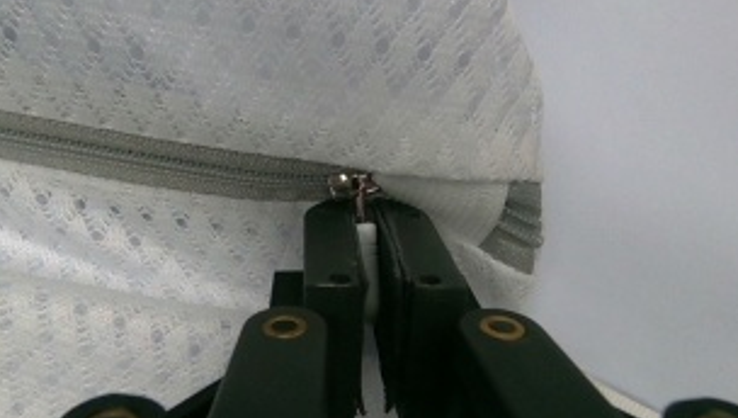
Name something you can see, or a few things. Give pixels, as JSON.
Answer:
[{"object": "grey zipper", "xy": [47, 147]}]

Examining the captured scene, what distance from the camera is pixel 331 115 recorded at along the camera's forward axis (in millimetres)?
103

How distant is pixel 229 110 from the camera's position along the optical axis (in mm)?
105

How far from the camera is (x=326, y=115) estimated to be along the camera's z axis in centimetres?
10.3

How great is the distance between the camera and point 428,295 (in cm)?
7.7
